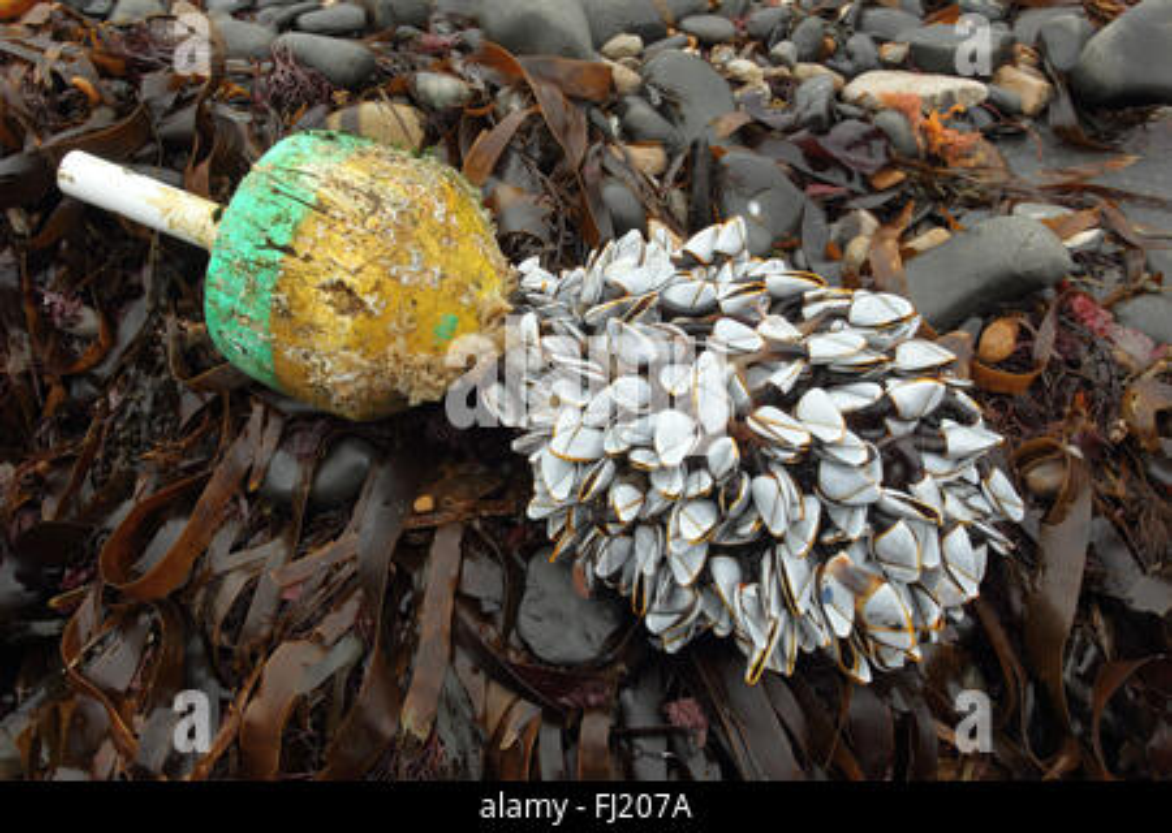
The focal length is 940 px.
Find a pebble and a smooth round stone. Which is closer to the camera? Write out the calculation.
Pebble: at (985, 269), depth ≈ 65.3 cm
Smooth round stone: at (563, 615), depth ≈ 56.5 cm
Depths: 56.5 < 65.3
Closer: smooth round stone
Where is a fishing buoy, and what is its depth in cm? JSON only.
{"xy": [329, 266], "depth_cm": 53.4}
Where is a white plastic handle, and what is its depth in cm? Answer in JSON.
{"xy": [139, 199], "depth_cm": 61.3}
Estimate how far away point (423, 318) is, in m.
0.543
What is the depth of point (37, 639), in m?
0.671
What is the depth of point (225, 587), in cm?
60.8
